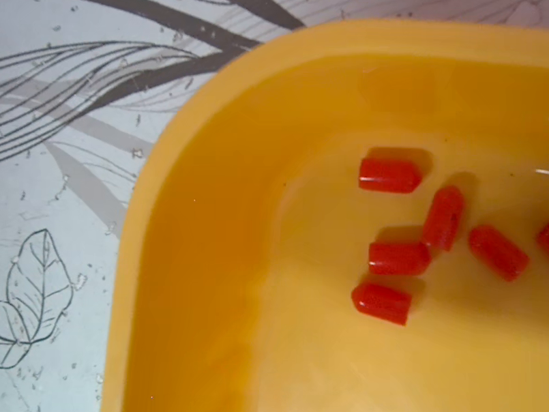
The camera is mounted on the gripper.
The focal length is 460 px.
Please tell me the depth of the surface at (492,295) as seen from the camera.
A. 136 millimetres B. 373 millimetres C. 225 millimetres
A
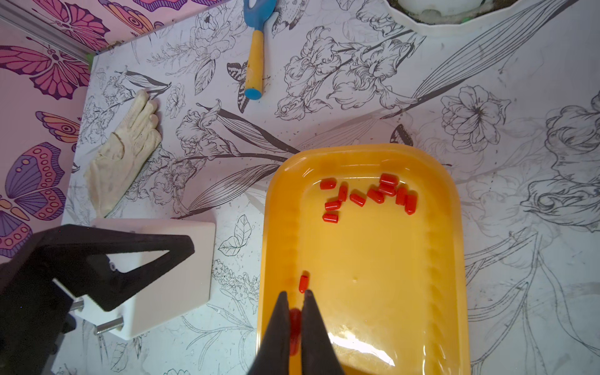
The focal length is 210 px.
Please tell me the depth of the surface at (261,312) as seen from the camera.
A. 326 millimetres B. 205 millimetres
B
